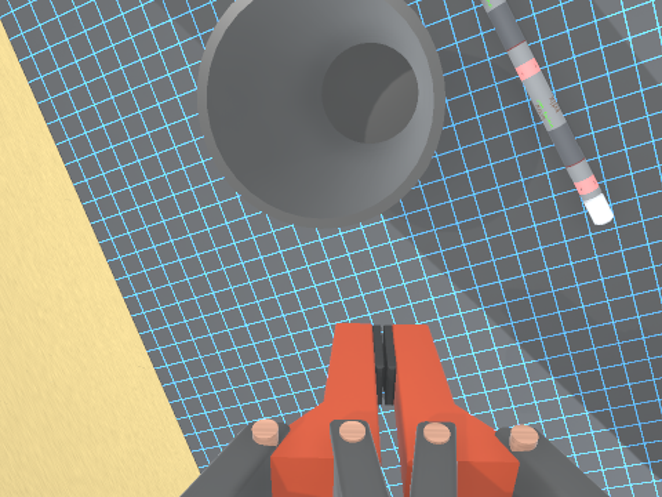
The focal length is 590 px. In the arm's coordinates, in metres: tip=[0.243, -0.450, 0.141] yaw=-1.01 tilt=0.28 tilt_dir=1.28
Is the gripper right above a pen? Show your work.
Pen: at (548, 109)
Spot straight below the gripper: (418, 212)
Gap right in the image ≈ 0.049 m
Gap up in the image ≈ 0.047 m
Image right, in the arm's axes = (cos(yaw), sin(yaw)) = (cos(-1.01), sin(-1.01)) = (0.532, -0.847)
Image up, in the arm's axes = (-sin(yaw), cos(yaw)) = (0.847, 0.532)
Move = gap right × image right + gap up × image up = 0.049 × (0.532, -0.847) + 0.047 × (0.847, 0.532) = (0.066, -0.016) m
Target = tip + move = (0.243, -0.450) + (0.066, -0.016) = (0.309, -0.466) m
Length of the move = √(0.066² + (-0.016)²) = 0.068 m
Lined up (within 0.02 m)? 0.068 ≥ 0.02, so no
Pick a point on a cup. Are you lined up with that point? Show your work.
Cup: at (320, 106)
Spot straight below the gripper: (418, 212)
Gap right in the image ≈ -0.045 m
Gap up in the image ≈ 0.046 m
Image right, in the arm's axes = (cos(yaw), sin(yaw)) = (cos(-1.01), sin(-1.01)) = (0.532, -0.847)
Image up, in the arm's axes = (-sin(yaw), cos(yaw)) = (0.847, 0.532)
Move = gap right × image right + gap up × image up = -0.045 × (0.532, -0.847) + 0.046 × (0.847, 0.532) = (0.015, 0.063) m
Target = tip + move = (0.243, -0.450) + (0.015, 0.063) = (0.258, -0.387) m
Length of the move = √(0.015² + 0.063²) = 0.065 m
Lined up (within 0.02 m)? 0.065 ≥ 0.02, so no
